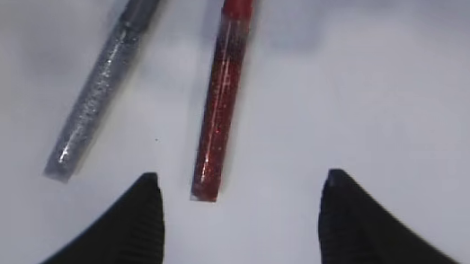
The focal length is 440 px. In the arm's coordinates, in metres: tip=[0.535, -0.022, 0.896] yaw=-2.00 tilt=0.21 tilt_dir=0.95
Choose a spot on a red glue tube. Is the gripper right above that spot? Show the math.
Red glue tube: at (225, 72)
Where the gripper would land: (278, 67)
Error right in the picture ~ -0.024 m
Error up in the picture ~ 0.000 m
Picture right, in the arm's axes = (cos(yaw), sin(yaw)) = (cos(-2.00), sin(-2.00)) = (-0.416, -0.909)
Picture up, in the arm's axes = (-sin(yaw), cos(yaw)) = (0.909, -0.416)
Move = error right * picture right + error up * picture up = -0.024 * (-0.416, -0.909) + 0.000 * (0.909, -0.416) = (0.010, 0.022) m
Target = tip + move = (0.535, -0.022) + (0.010, 0.022) = (0.545, 0.000) m
Length of the move = sqrt(0.010**2 + 0.022**2) = 0.024 m
Lined up (within 0.02 m)? 0.024 >= 0.02, so no
